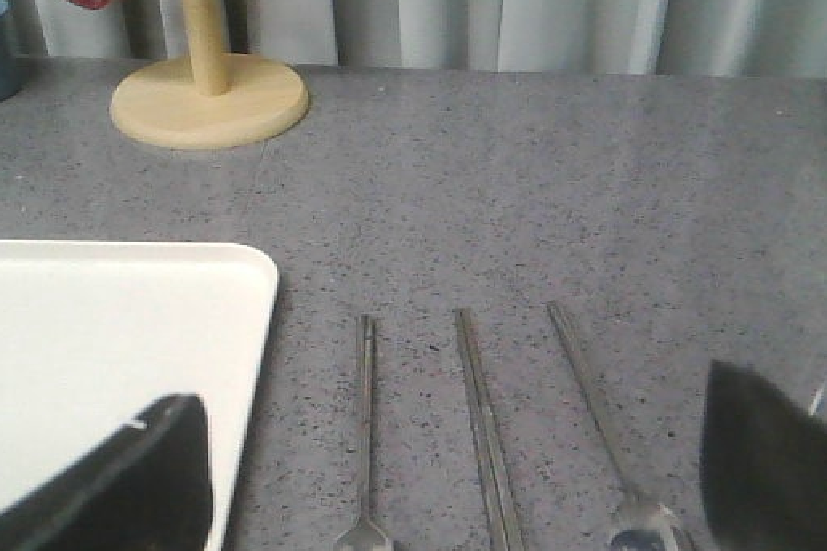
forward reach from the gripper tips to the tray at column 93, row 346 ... 258 mm
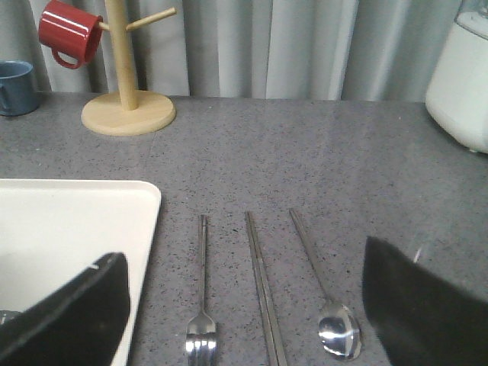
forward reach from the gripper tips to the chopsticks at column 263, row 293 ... 192 mm
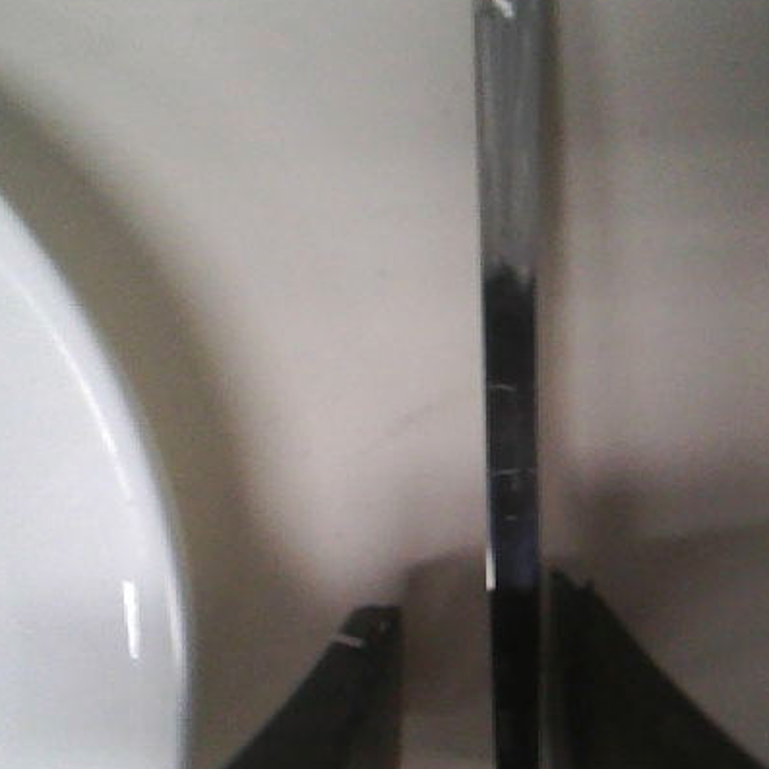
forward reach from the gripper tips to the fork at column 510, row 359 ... 21 mm
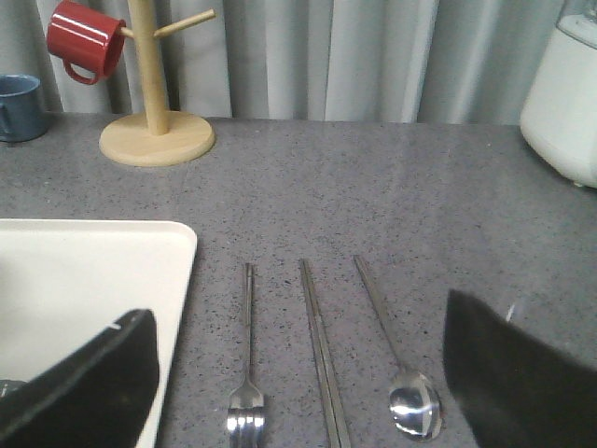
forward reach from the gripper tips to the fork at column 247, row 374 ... 172 mm
